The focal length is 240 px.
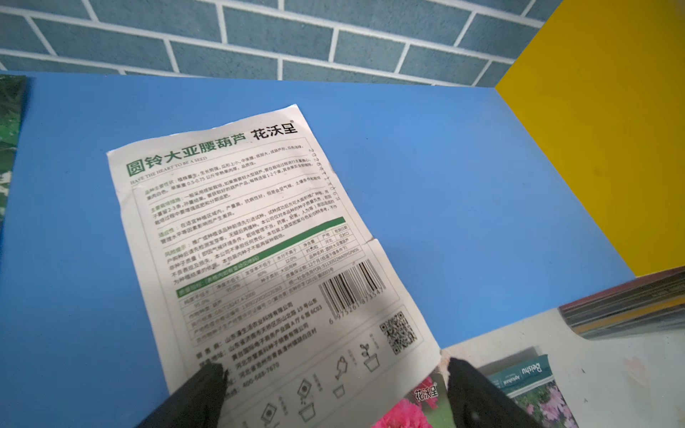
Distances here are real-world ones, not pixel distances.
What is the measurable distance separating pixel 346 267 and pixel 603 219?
0.21 metres

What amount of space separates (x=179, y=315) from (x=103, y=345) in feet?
0.09

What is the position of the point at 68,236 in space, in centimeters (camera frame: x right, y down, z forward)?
(-12.0, 0.3, 10.8)

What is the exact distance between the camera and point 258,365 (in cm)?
9.8

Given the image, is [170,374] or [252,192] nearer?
[170,374]

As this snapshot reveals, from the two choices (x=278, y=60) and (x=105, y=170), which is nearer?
(x=105, y=170)

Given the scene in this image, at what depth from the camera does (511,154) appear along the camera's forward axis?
0.682ft

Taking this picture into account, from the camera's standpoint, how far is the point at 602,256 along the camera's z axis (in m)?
0.18

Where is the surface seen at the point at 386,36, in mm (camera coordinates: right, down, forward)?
(61, -214, 284)

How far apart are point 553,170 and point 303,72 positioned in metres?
0.29

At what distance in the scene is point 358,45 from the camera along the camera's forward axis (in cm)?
28.8

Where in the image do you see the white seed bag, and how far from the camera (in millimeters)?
[259,241], 122 millimeters

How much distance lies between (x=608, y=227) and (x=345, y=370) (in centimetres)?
23.0

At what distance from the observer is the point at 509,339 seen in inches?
11.40

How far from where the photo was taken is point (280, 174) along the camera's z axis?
144 millimetres

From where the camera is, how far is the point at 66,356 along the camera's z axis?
0.09 meters

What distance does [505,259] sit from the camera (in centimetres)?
15.8

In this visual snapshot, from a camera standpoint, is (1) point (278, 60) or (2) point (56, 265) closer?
(2) point (56, 265)
